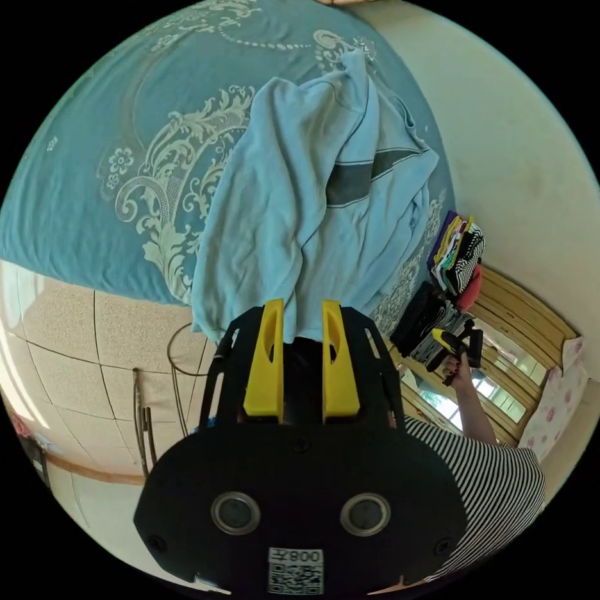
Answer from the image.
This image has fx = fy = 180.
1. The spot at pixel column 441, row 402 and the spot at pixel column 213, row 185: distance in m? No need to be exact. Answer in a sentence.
As the crow flies, the spot at pixel column 441, row 402 to the spot at pixel column 213, row 185 is 2.09 m.
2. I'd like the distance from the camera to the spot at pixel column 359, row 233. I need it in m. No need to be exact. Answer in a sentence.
The picture puts the spot at pixel column 359, row 233 at a depth of 0.41 m.
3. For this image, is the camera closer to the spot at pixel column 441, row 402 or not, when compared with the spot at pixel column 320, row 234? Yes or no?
No
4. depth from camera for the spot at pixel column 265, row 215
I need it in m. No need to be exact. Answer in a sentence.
The range from the camera to the spot at pixel column 265, row 215 is 0.26 m.
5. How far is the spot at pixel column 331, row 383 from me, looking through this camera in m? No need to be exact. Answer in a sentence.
From the lens, the spot at pixel column 331, row 383 is about 0.07 m away.
